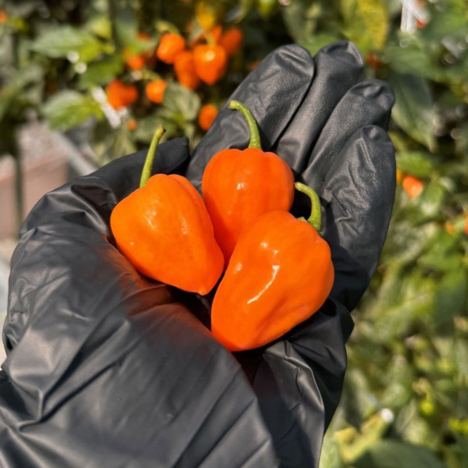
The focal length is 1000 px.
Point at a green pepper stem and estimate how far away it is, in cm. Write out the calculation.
Pixel: (151, 155)
Edges: (140, 188), (161, 125)
Apparent size = sqrt((161 - 140)^2 + (188 - 125)^2) = 66 px
Actual size ≈ 2.0 cm
Distance from the camera = focal length * actual size / apparent size = 1000 * 2.0 / 66 = 30.3 cm
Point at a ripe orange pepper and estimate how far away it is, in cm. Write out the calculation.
Pixel: (272, 279)
Edges: (228, 348), (319, 200)
Apparent size = sqrt((319 - 228)^2 + (348 - 200)^2) = 174 px
Actual size ≈ 5.0 cm
Distance from the camera = focal length * actual size / apparent size = 1000 * 5.0 / 174 = 28.7 cm
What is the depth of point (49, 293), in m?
0.273
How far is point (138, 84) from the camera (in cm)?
41.3
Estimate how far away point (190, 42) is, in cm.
40.1
